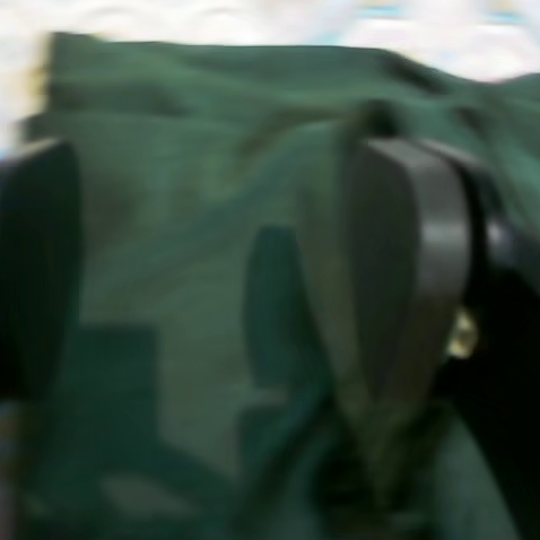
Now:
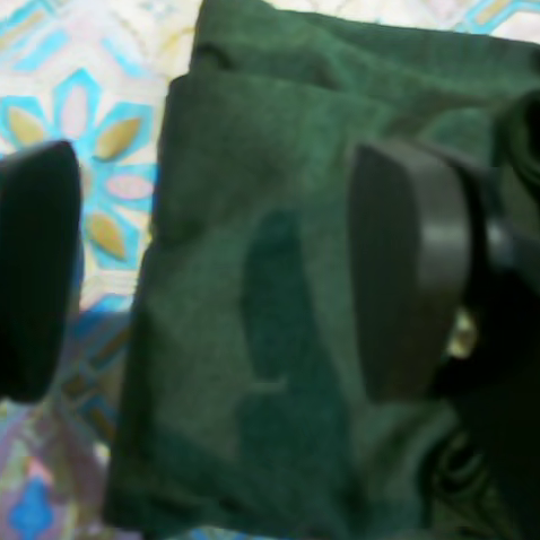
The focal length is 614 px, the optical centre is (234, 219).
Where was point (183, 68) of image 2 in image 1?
[26, 110]
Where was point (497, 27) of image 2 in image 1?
[345, 37]
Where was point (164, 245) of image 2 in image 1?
hidden
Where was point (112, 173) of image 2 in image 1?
out of view
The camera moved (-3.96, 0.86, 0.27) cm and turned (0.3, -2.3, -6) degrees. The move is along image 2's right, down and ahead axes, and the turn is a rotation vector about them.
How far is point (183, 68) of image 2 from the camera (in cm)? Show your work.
In image 1: (26, 110)
Lens distortion: small
With the camera's turn undone = (26, 110) rotated by (-0.3, 2.3, 6) degrees = (65, 95)
Parallax in x = 65 - 183 = -118 px
Pixels from centre = 65 - 234 = -169 px
Depth = (focal length × move right - pixels from centre × move ahead) / parallax = (614 × (-3.96) - (-169) × 0.27) / (-118) = (-2431.44 - (-45.63)) / (-118) = -2385.81 / (-118) = 20.2 cm
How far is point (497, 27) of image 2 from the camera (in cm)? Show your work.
In image 1: (345, 37)
Lens distortion: small
With the camera's turn undone = (345, 37) rotated by (-0.3, 2.3, 6) degrees = (389, 53)
Parallax in x = 389 - 497 = -108 px
Pixels from centre = 389 - 234 = 155 px
Depth = (focal length × move right - pixels from centre × move ahead) / parallax = (614 × (-3.96) - 155 × 0.27) / (-108) = (-2431.44 - 41.85) / (-108) = -2473.29 / (-108) = 22.9 cm
